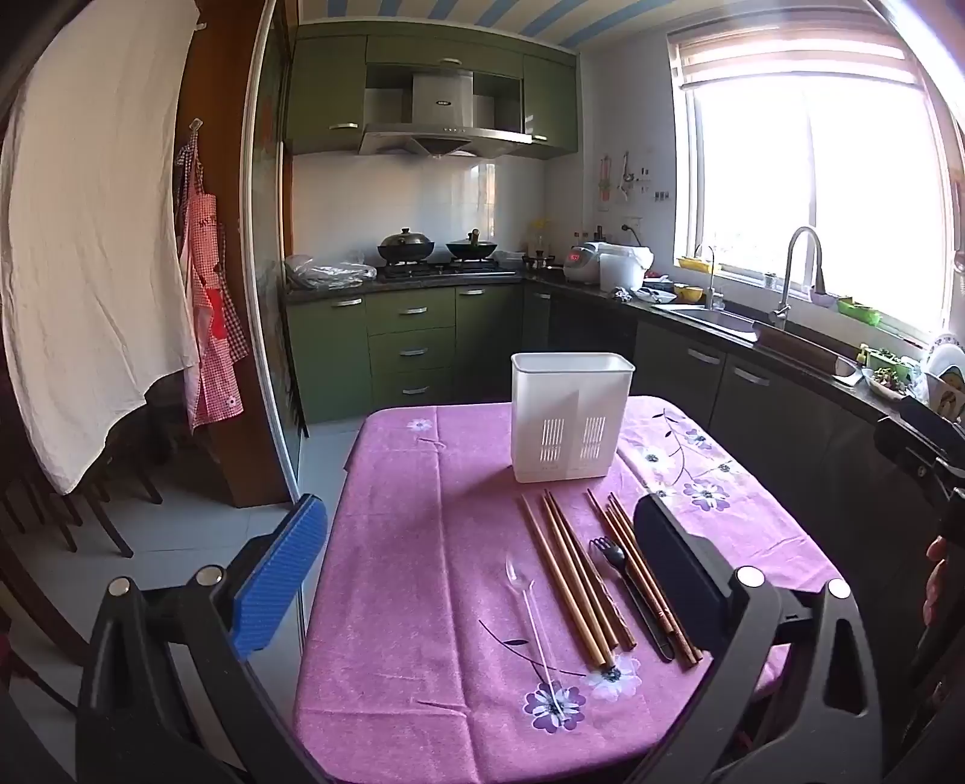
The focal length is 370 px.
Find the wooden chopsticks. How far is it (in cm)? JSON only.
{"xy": [572, 573], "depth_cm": 33.0}
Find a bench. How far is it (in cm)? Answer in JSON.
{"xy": [421, 711], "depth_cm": 20.2}
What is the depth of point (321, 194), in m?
1.87
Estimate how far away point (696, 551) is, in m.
0.07
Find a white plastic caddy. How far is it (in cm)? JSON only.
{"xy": [570, 417], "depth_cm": 43.2}
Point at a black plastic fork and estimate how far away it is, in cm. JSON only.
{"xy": [626, 584], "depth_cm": 31.4}
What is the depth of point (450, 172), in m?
2.11
